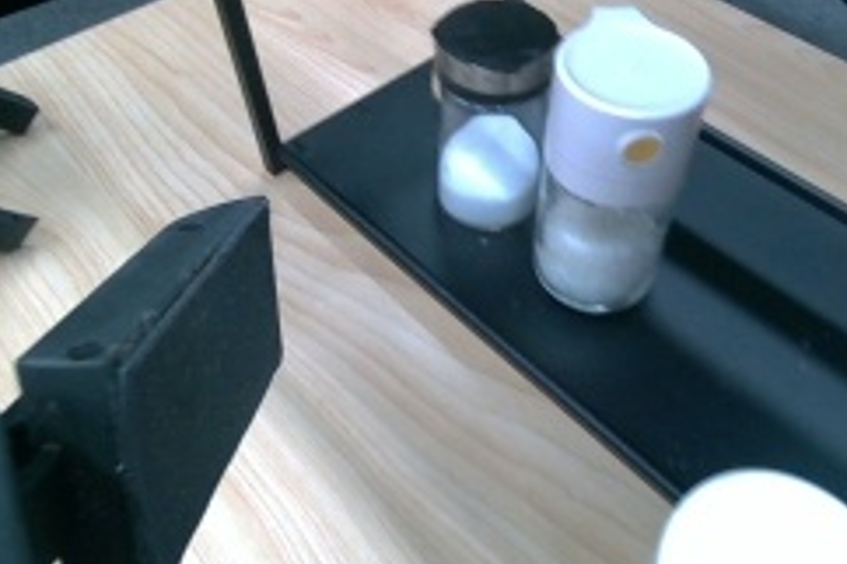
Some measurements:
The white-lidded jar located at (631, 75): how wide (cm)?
About 5.8 cm.
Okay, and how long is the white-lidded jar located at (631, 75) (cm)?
About 13.4 cm.
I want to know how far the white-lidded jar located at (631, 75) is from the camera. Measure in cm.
About 28.4 cm.
